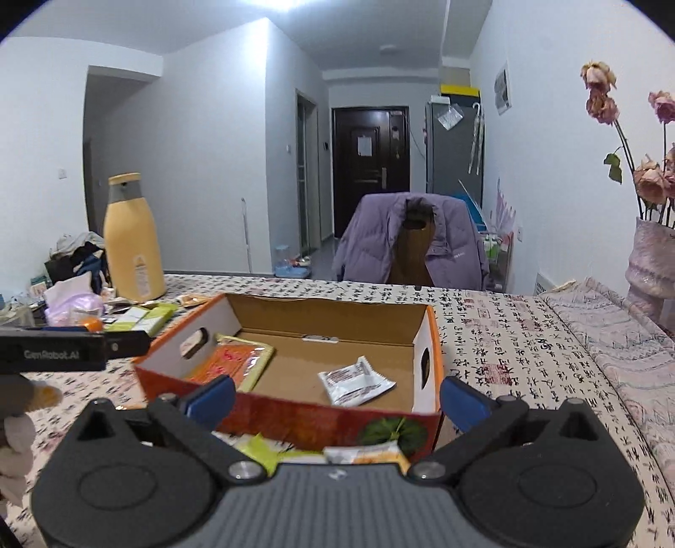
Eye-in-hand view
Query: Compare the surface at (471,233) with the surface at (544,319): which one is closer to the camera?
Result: Looks like the surface at (544,319).
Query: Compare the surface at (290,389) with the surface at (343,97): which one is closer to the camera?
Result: Looks like the surface at (290,389).
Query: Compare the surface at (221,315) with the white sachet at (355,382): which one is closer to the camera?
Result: Looks like the white sachet at (355,382).
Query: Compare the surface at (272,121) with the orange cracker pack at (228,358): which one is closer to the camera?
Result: Looks like the orange cracker pack at (228,358).
